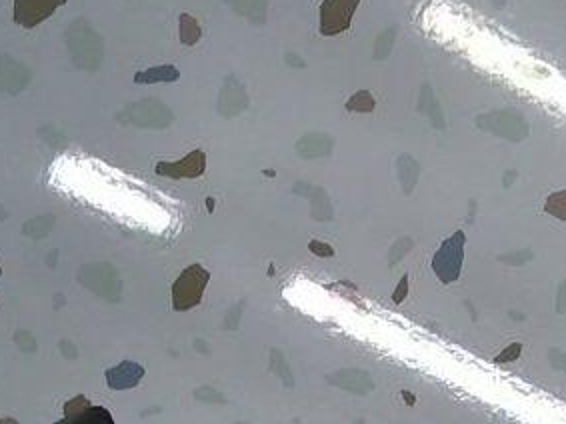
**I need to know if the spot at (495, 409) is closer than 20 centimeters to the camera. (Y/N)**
N.

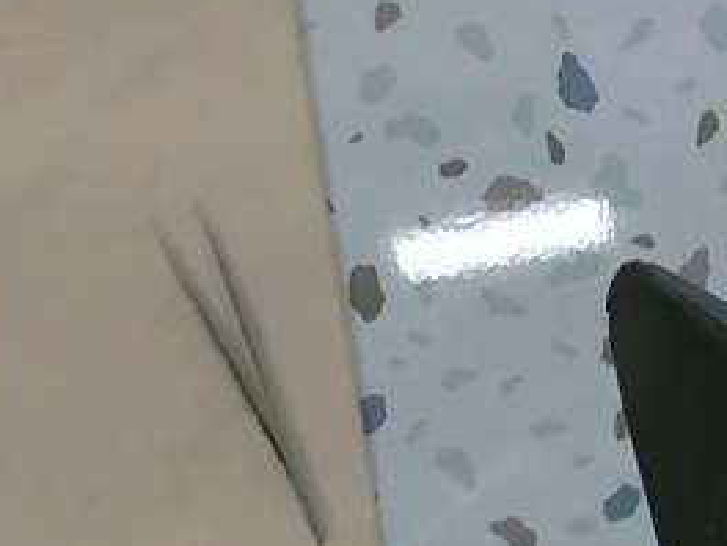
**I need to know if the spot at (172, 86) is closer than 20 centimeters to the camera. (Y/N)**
N.

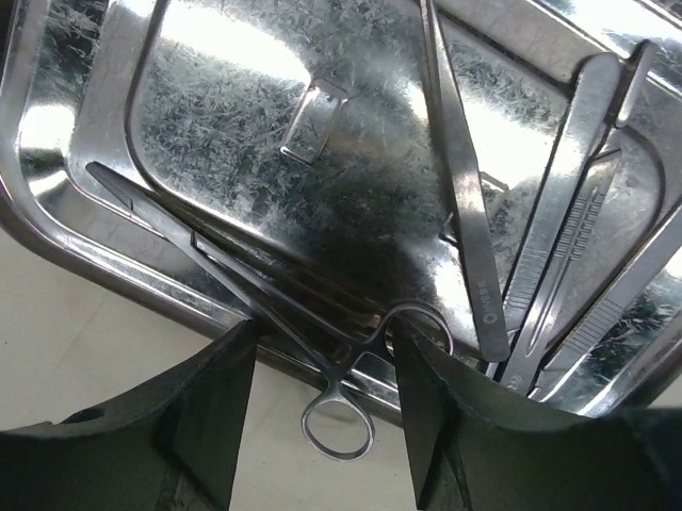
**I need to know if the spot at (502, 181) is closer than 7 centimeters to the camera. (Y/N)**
N.

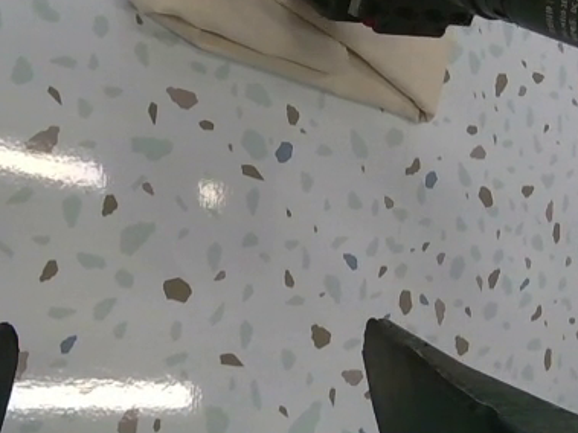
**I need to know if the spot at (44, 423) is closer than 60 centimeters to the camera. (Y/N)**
Y.

